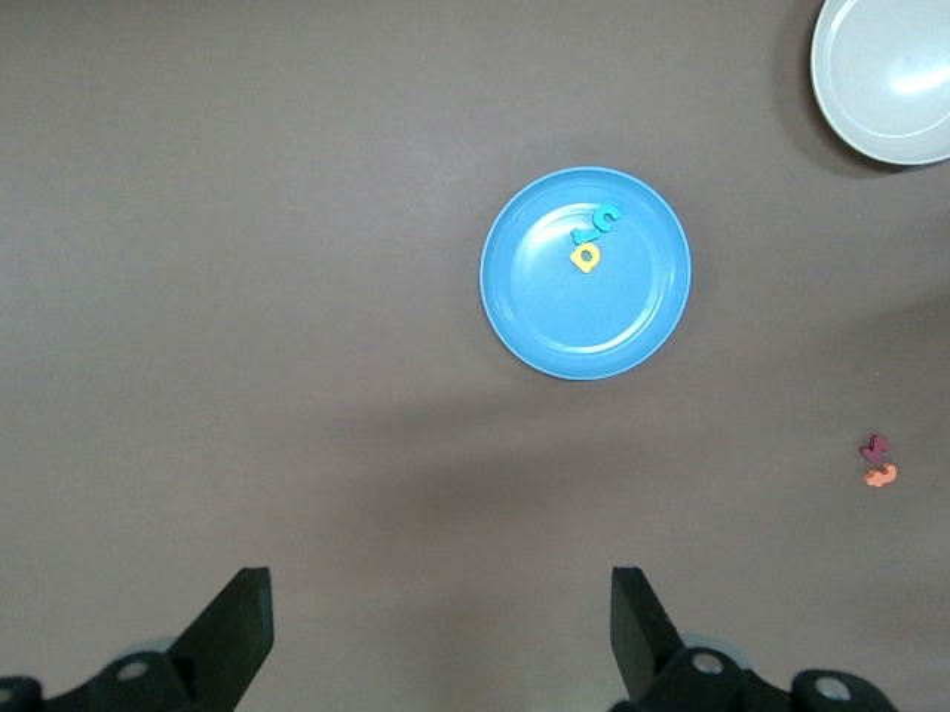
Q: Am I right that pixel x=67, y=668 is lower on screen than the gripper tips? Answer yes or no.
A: Yes.
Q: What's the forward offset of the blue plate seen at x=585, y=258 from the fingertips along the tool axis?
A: Looking down the gripper's axis, the fingertips are behind the blue plate seen at x=585, y=258 by 15.5 in.
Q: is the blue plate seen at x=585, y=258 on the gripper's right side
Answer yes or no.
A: yes
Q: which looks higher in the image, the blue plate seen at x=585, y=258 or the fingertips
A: In the image, the blue plate seen at x=585, y=258 appears higher than the fingertips.
